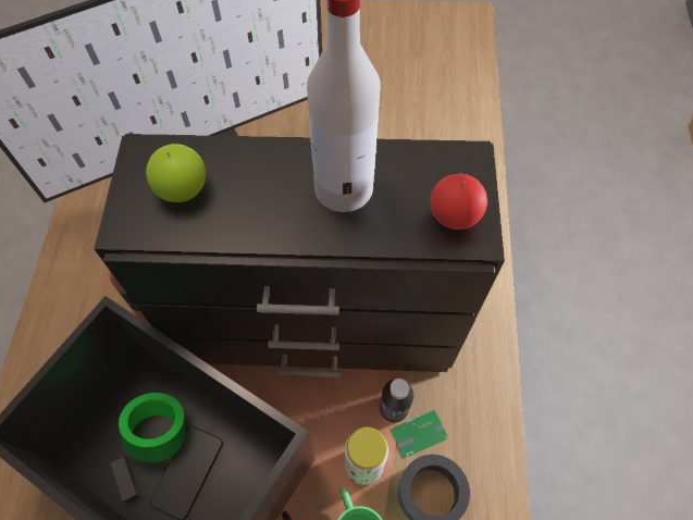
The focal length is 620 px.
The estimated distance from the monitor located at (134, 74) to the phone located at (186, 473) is 682 millimeters.
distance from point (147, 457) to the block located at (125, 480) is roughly 58 millimeters
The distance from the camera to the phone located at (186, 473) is 1020 millimeters.
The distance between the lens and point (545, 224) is 2345 millimeters.
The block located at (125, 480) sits 1000 millimeters from the camera.
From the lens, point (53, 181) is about 1156 millimeters away.
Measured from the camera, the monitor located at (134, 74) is 1047 millimeters away.
